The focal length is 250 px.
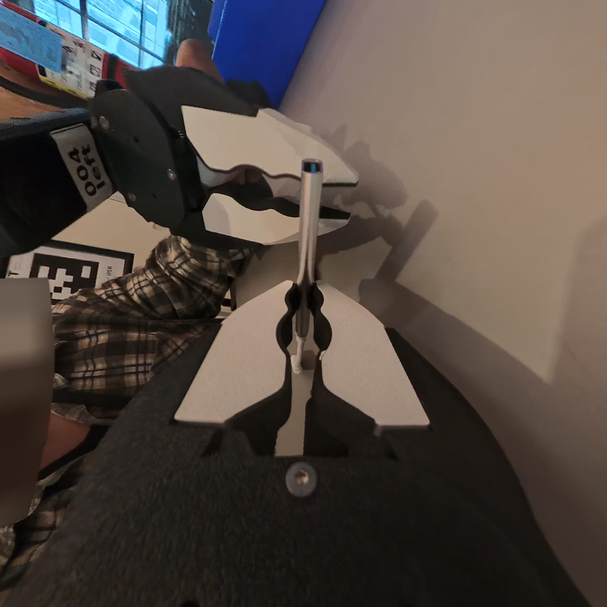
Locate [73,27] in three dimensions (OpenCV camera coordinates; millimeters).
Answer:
(-2897, -3478, 3208)

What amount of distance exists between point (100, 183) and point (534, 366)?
241 millimetres

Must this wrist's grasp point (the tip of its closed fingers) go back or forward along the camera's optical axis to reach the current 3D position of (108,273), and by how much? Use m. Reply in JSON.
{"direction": "forward", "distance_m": 0.685}

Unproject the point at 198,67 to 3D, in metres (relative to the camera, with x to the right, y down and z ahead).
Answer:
(-0.060, -0.135, 0.146)

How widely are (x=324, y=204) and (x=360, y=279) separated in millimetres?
80

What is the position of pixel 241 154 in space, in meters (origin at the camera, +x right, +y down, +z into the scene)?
(-0.032, -0.077, 0.131)

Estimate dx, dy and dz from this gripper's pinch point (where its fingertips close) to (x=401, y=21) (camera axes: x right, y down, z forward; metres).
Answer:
(0.074, -0.206, 0.050)

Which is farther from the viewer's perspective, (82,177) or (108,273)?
(108,273)

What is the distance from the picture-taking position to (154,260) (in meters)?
0.419

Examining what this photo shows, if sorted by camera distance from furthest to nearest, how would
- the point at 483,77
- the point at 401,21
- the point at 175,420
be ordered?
the point at 401,21, the point at 483,77, the point at 175,420

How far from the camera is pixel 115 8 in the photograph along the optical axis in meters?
3.231

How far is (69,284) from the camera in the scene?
0.773 meters

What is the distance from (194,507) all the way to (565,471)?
124 mm

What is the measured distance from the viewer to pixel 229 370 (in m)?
0.076

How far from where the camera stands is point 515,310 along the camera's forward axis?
0.109m

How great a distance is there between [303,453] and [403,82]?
299mm

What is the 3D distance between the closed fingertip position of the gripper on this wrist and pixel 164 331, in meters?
0.348

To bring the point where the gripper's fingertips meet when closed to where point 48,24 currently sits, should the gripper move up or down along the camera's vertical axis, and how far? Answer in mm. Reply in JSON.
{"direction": "up", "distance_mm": 516}

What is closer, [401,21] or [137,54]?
[401,21]

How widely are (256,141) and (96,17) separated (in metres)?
5.383

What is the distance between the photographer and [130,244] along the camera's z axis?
1983 mm

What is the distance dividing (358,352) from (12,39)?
0.827m

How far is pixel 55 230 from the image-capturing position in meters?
0.124

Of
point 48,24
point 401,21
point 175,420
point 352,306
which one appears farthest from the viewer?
point 48,24

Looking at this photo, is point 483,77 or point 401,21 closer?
point 483,77

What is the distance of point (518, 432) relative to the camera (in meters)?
0.103

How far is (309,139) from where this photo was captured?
12.1cm
